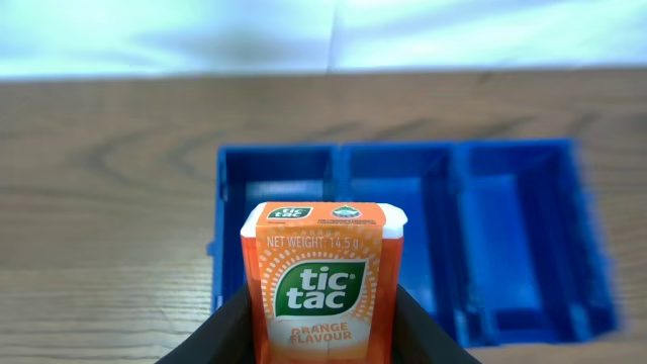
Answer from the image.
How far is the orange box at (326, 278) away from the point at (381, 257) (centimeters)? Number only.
1.3
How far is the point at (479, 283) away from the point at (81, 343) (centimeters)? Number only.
33.4
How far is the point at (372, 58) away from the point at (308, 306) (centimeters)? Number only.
34.6
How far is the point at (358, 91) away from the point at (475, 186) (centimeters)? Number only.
16.5
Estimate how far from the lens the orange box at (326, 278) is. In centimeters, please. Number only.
7.1
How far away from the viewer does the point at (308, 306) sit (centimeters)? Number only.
7.2
